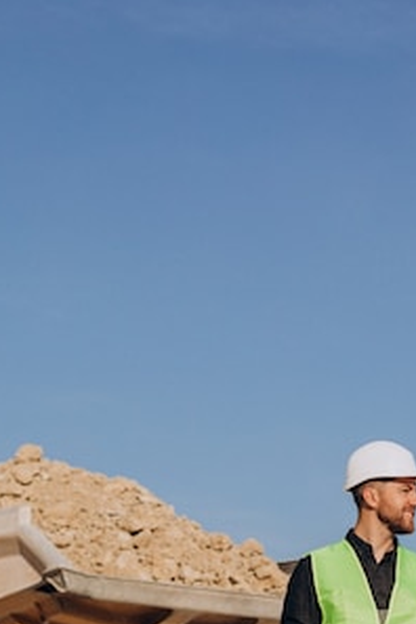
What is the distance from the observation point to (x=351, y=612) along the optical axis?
5.58 metres

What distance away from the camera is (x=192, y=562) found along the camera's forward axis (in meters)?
10.6

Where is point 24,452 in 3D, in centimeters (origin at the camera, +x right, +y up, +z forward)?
(-122, -93, 1119)

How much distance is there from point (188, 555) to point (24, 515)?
1221mm

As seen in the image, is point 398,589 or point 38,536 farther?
point 38,536

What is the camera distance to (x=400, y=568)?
18.7 ft

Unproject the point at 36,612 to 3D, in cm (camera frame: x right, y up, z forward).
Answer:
(-102, -179, 1002)

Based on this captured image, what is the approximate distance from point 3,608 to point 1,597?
0.11 metres

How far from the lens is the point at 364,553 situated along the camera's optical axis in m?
5.73

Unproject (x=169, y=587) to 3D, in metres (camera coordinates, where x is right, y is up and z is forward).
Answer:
(-0.24, -1.66, 10.12)

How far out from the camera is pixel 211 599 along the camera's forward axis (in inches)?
408

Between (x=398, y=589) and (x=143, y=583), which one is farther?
(x=143, y=583)

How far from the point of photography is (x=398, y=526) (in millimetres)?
5753

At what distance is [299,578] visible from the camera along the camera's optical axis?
571 cm

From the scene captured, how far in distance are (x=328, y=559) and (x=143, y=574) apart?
4672mm

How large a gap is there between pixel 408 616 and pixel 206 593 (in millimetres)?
4815

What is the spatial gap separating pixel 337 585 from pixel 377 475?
1.32 feet

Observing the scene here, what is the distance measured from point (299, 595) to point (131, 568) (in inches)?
181

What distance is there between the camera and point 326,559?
18.6 ft

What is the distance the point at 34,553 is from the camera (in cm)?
977

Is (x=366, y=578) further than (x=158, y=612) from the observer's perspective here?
No
